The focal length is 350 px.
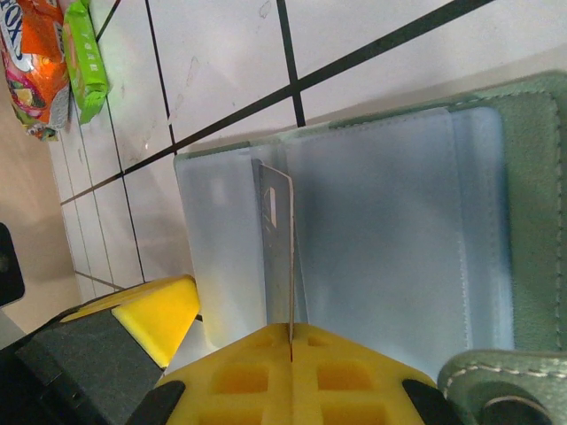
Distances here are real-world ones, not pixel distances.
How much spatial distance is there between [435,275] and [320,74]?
0.07 metres

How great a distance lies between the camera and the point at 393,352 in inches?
3.75

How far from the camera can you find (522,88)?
68 millimetres

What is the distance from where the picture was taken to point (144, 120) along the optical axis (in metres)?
0.22

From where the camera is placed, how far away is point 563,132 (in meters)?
0.06

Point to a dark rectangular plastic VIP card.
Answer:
[285, 239]

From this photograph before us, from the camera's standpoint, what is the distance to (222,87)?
149mm

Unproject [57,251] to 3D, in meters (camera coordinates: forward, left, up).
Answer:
(0.569, 0.371, -0.057)

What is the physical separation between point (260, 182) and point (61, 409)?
136 mm

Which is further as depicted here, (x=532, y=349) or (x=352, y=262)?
(x=352, y=262)

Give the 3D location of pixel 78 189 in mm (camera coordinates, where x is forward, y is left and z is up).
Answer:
(394, 233, 30)

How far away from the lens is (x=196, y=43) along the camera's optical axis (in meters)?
0.16

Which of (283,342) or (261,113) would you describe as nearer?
(283,342)

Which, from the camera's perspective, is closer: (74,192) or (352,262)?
(352,262)

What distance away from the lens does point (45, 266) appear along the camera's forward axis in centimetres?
55.9

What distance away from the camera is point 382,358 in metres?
0.07

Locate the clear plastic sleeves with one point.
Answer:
[390,212]

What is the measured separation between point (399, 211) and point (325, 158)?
0.03 meters

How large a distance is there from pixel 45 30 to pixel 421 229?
33.1 centimetres
